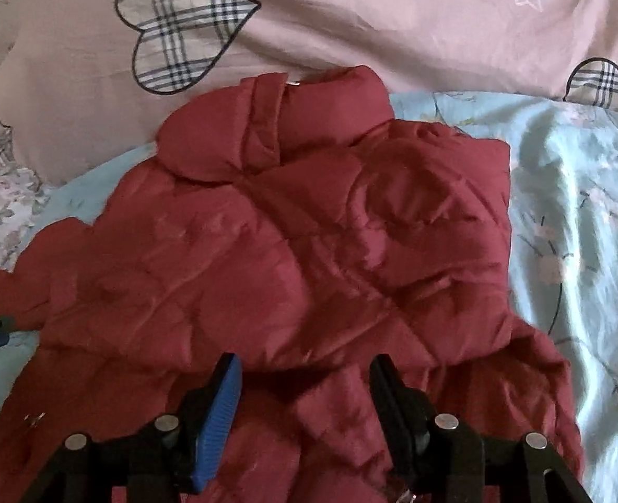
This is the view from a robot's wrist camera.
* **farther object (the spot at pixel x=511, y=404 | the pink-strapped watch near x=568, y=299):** not in frame
* **the spot at pixel x=481, y=237 depth value:** 18.1 centimeters
* **puffer jacket pixel:** x=296, y=254
* **the spot at pixel x=556, y=427 distance from lens:** 10.7 centimeters
